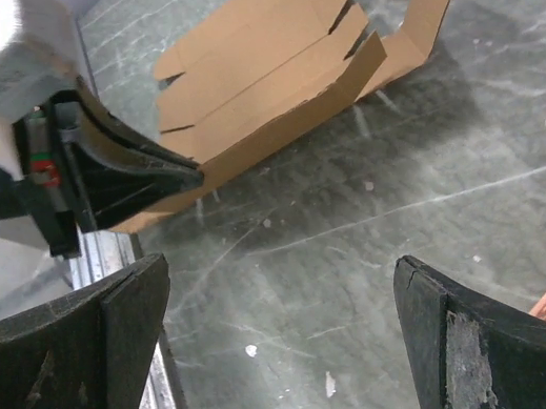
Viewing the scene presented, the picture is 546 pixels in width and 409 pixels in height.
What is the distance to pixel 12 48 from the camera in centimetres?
14.3

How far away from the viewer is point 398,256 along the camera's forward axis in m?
0.29

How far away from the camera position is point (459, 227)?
0.908 ft

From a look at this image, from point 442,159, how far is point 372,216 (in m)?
0.07

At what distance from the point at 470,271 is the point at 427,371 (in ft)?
0.56

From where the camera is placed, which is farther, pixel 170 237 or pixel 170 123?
pixel 170 123

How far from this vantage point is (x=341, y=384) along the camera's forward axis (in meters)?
0.28

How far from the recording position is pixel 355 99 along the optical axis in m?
0.30

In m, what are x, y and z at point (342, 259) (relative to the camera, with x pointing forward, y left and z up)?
(0.313, -0.053, -0.042)

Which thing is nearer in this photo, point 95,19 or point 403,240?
point 403,240

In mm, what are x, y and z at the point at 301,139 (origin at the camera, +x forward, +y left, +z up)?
(379, -26, 59)

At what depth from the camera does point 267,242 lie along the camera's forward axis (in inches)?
13.99

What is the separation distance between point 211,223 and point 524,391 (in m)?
0.34

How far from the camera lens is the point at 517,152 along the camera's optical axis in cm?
27.5

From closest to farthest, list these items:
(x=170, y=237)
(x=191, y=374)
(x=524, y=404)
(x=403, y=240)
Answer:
1. (x=524, y=404)
2. (x=403, y=240)
3. (x=191, y=374)
4. (x=170, y=237)

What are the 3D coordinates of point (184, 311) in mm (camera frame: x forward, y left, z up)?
(374, 79, -96)

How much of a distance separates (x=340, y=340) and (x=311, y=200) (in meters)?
0.12

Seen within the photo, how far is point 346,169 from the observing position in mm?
342

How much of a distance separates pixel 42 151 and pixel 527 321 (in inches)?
7.65

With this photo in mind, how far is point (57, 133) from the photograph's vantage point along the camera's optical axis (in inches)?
7.74

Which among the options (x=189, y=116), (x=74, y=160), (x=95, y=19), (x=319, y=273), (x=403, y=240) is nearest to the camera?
(x=74, y=160)

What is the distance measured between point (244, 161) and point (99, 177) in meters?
0.11

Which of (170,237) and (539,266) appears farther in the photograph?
(170,237)
